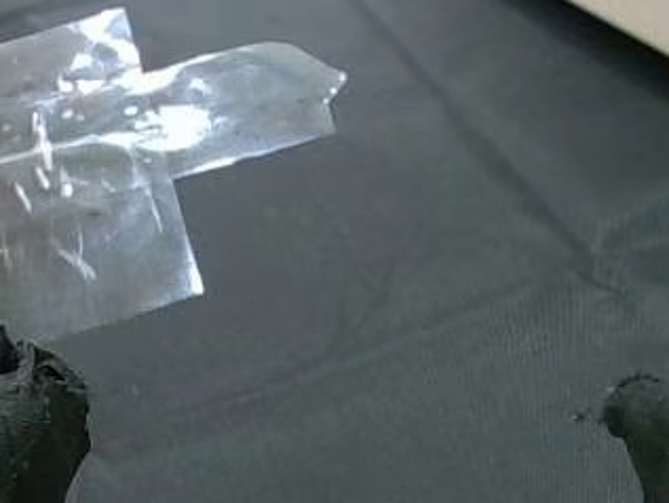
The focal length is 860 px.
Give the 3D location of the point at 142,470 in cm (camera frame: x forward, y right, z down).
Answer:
(17.5, -4.0, 4.6)

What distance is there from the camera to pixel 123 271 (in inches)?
8.75

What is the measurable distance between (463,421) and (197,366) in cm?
6.2

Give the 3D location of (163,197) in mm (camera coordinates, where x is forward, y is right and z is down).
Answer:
(243, -48, -15)

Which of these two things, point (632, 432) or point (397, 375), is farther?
point (397, 375)

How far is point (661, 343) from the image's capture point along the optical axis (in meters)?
0.182

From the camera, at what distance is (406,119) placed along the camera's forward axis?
0.253 metres

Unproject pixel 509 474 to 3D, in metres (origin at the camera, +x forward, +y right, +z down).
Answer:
(0.165, 0.034, 0.043)

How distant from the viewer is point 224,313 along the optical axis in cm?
20.6

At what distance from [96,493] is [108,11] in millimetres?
211

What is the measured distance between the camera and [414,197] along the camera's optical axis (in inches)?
8.99

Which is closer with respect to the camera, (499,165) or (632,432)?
(632,432)

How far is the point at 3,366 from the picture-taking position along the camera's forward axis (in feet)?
0.378

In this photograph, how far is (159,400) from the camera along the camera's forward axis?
18.9 cm

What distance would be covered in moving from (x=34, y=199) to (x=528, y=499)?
0.544 feet

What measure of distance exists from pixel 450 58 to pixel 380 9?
41 millimetres

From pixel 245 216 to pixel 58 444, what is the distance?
0.479 ft

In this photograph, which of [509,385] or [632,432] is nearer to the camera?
[632,432]

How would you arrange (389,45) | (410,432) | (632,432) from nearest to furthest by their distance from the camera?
(632,432) < (410,432) < (389,45)

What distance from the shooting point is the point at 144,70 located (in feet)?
0.960

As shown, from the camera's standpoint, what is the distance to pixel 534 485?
162 mm

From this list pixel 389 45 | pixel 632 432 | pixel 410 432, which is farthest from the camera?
pixel 389 45
